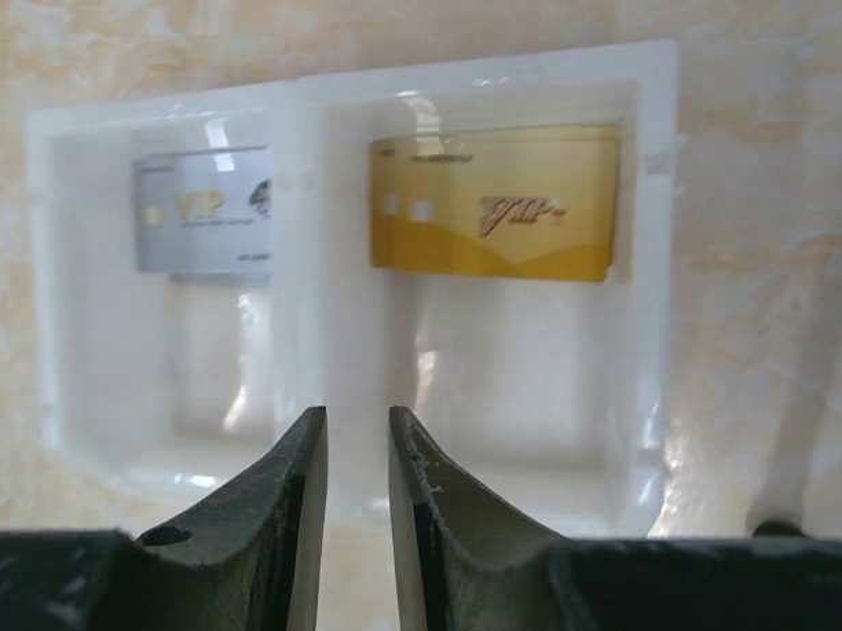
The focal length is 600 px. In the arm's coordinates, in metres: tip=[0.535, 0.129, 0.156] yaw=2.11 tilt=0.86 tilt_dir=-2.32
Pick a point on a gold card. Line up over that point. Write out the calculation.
Gold card: pixel (504, 195)
Where the gripper would land: (448, 363)
Error right in the picture ≈ 0.027 m
Error up in the picture ≈ 0.071 m
Picture right, in the arm's axes = (cos(yaw), sin(yaw)) = (cos(2.11), sin(2.11)) = (-0.513, 0.858)
Picture up, in the arm's axes = (-sin(yaw), cos(yaw)) = (-0.858, -0.513)
Move = error right × picture right + error up × picture up = 0.027 × (-0.513, 0.858) + 0.071 × (-0.858, -0.513) = (-0.075, -0.013) m
Goal = tip + move = (0.535, 0.129) + (-0.075, -0.013) = (0.460, 0.116) m
Length of the move = √((-0.075)² + (-0.013)²) = 0.076 m
Lined up before moving (within 0.02 m)? 0.076 ≥ 0.02, so no
